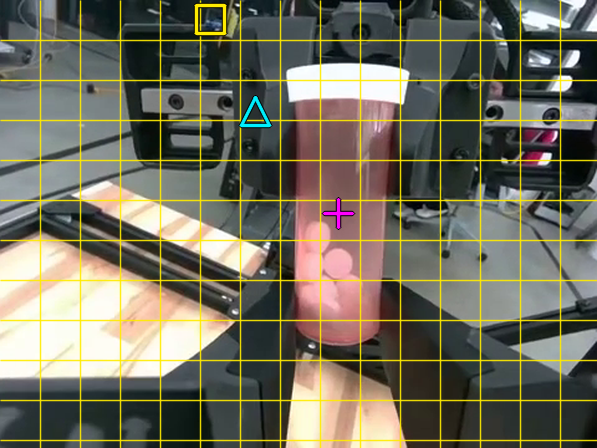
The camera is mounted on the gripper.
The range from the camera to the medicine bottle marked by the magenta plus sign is 0.3 ft.
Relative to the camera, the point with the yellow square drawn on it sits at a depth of 12.9 ft.
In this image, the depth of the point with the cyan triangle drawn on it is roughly 0.4 ft.
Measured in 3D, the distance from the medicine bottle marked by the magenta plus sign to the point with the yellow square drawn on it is 14.5 ft.
